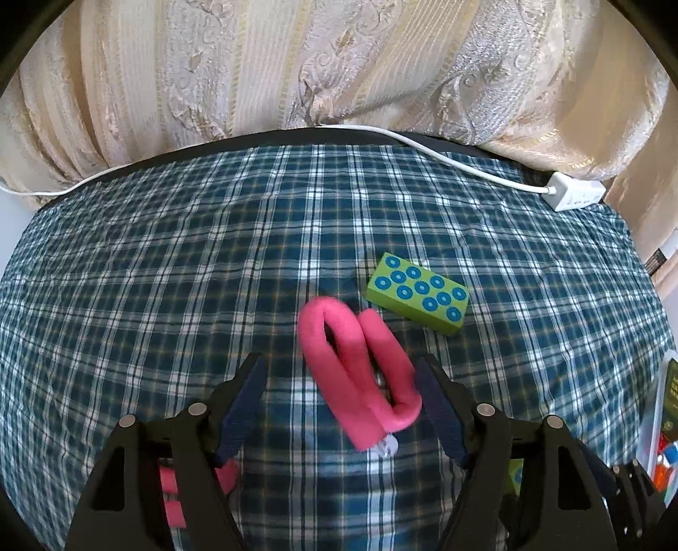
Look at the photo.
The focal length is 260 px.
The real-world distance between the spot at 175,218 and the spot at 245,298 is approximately 12 centimetres.
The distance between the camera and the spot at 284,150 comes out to 26 centimetres.
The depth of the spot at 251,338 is 14 centimetres.
